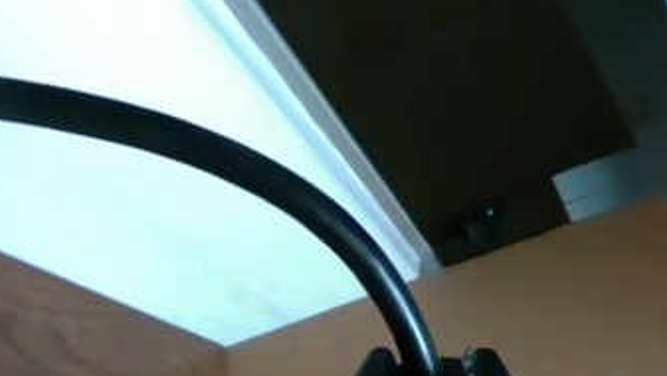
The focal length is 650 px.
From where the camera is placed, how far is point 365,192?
79.5cm

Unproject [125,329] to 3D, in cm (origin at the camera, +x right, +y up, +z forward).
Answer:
(-26.7, -18.4, 90.4)

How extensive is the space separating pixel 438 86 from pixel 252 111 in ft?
1.406

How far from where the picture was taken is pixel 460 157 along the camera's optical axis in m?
0.958

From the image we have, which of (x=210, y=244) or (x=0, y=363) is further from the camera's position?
(x=210, y=244)

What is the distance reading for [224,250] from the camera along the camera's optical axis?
843 millimetres

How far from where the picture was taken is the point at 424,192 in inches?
39.15

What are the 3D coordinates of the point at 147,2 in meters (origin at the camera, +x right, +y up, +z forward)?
(-0.134, 0.136, 0.491)

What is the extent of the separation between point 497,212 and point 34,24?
0.751 metres

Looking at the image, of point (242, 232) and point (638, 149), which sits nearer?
point (242, 232)

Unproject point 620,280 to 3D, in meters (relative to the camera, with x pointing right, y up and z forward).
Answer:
(0.428, -0.139, 0.915)

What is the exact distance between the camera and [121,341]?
892 millimetres

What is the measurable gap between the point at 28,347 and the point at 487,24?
0.828 m

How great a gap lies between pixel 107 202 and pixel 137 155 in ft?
0.292

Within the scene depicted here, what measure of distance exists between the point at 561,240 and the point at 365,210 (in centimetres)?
34.5

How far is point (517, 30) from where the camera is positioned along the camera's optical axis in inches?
43.27

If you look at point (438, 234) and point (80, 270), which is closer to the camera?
point (80, 270)

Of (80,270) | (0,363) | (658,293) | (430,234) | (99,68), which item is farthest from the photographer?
(430,234)

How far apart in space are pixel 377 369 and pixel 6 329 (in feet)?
2.390

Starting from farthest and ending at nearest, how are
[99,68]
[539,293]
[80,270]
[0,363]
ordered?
[539,293] → [80,270] → [0,363] → [99,68]

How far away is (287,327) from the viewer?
43.47 inches

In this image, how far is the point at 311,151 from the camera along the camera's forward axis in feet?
2.275

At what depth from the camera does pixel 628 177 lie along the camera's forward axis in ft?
3.305
